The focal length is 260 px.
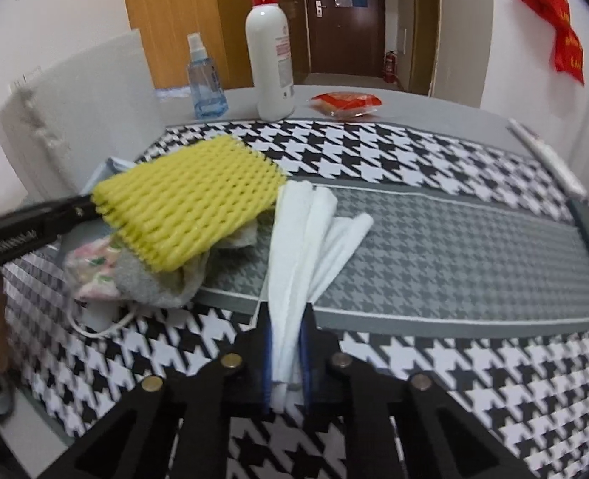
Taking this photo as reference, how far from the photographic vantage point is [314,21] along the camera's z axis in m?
2.566

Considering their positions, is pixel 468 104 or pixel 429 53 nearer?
pixel 468 104

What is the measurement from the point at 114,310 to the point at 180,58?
1527 mm

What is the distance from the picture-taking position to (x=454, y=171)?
21.1cm

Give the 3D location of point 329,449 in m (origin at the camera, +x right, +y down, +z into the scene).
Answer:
(0.016, 0.091, 0.086)

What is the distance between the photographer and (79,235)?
13.3 cm

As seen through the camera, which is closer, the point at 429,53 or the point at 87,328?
the point at 87,328

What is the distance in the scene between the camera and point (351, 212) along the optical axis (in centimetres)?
17.9

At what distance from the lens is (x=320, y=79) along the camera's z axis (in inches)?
114.96

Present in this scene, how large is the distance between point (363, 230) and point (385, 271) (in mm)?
28

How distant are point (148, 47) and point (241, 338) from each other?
1.706m

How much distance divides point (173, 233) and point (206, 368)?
5.8 centimetres

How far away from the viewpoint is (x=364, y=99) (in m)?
0.270

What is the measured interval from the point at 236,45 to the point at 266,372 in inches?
62.39

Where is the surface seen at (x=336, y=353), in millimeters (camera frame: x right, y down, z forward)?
(15, 38, 82)

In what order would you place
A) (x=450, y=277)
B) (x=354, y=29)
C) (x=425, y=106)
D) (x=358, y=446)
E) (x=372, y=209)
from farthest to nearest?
1. (x=354, y=29)
2. (x=425, y=106)
3. (x=372, y=209)
4. (x=450, y=277)
5. (x=358, y=446)

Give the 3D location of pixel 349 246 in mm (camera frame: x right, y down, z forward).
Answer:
(32, 4, 150)

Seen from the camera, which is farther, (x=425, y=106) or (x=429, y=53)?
(x=429, y=53)

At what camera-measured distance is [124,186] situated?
104mm

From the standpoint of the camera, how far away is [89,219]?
13.4 cm

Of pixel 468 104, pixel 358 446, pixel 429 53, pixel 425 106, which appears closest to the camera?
pixel 358 446

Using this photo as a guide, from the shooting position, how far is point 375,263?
5.91 inches

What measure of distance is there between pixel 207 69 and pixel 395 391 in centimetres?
37.5
